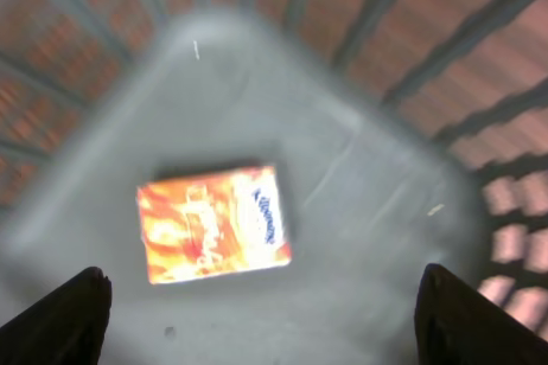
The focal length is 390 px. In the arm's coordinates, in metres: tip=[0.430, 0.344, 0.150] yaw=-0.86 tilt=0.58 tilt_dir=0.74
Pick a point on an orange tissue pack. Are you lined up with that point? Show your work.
Orange tissue pack: pixel (214, 232)
Going straight down, the gripper lands at: (251, 240)
Offset right in the image ≈ -0.021 m
Offset up in the image ≈ 0.003 m
Image right, in the arm's axes = (cos(yaw), sin(yaw)) = (cos(-0.86), sin(-0.86)) = (0.652, -0.758)
Image up, in the arm's axes = (-sin(yaw), cos(yaw)) = (0.758, 0.652)
Move = offset right × image right + offset up × image up = -0.021 × (0.652, -0.758) + 0.003 × (0.758, 0.652) = (-0.011, 0.018) m
Target = tip + move = (0.430, 0.344) + (-0.011, 0.018) = (0.419, 0.362) m
Length of the move = √((-0.011)² + 0.018²) = 0.021 m
Lined up (within 0.02 m)? 0.021 ≥ 0.02, so no
